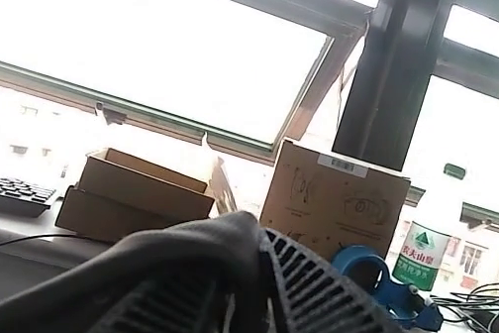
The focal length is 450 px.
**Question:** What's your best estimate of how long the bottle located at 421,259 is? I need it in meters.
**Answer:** 0.155 meters.

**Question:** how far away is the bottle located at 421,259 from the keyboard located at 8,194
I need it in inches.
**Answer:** 20.7 inches.

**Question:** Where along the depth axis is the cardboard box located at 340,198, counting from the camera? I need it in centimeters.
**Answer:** 56.9 centimeters.

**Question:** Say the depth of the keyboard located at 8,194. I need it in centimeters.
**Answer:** 57.8 centimeters.

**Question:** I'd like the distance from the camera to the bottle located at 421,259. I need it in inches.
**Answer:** 21.7 inches.

